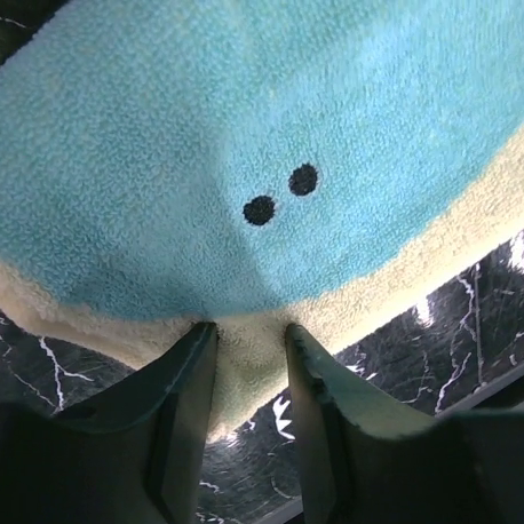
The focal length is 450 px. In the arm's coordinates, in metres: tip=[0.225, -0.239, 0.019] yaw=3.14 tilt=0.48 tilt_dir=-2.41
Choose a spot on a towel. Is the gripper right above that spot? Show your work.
Towel: pixel (255, 166)
Going straight down, the gripper lands at: (247, 336)
Error right in the picture: about 0.001 m
Error up in the picture: about 0.059 m
Picture right, in the arm's axes = (cos(yaw), sin(yaw)) = (cos(3.14), sin(3.14)) = (-1.000, 0.002)
Picture up, in the arm's axes = (-sin(yaw), cos(yaw)) = (-0.002, -1.000)
Move = error right * picture right + error up * picture up = 0.001 * (-1.000, 0.002) + 0.059 * (-0.002, -1.000) = (-0.001, -0.059) m
Goal = tip + move = (0.225, -0.239) + (-0.001, -0.059) = (0.224, -0.298) m
Length of the move = sqrt((-0.001)^2 + (-0.059)^2) = 0.059 m
Lined up (within 0.02 m)? 0.059 >= 0.02, so no
